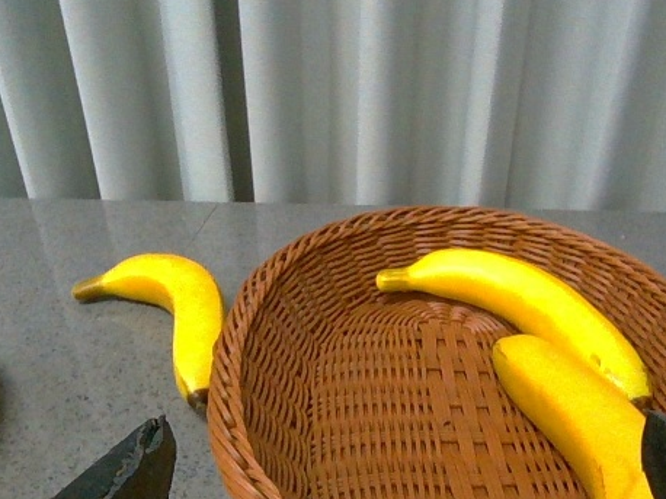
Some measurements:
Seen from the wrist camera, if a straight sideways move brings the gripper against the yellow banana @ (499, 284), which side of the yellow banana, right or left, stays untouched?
right
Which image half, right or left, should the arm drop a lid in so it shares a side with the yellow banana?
right
